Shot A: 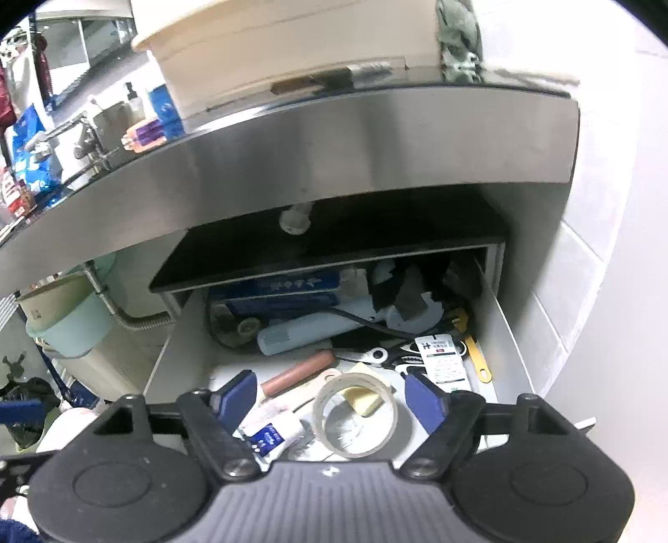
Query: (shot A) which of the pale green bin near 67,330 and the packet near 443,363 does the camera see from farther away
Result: The pale green bin
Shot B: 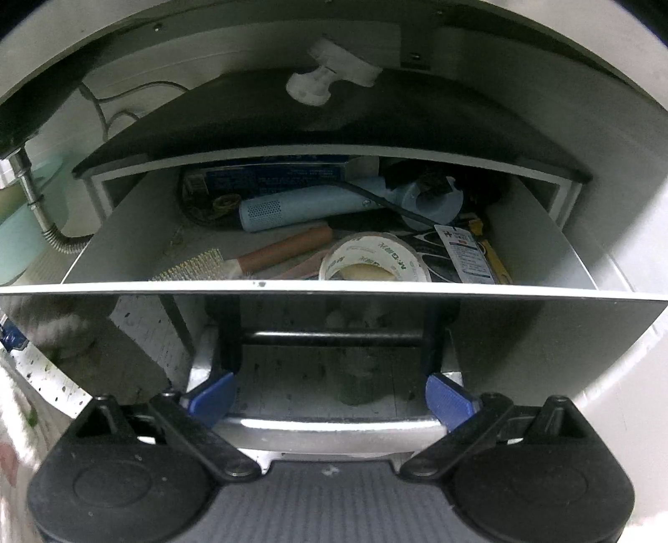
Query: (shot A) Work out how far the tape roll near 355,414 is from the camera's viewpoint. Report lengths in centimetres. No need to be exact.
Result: 35 cm
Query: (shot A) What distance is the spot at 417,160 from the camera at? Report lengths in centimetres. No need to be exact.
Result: 19 cm
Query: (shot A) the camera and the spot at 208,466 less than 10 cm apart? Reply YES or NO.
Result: YES
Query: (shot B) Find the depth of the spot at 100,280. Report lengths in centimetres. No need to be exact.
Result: 21 cm
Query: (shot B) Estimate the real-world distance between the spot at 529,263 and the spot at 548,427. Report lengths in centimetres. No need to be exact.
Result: 25 cm
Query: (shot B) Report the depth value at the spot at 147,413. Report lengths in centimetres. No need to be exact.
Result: 8 cm
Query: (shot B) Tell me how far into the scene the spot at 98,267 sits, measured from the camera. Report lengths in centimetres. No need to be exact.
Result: 21 cm
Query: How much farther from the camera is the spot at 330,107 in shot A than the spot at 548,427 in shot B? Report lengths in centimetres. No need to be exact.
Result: 10 cm
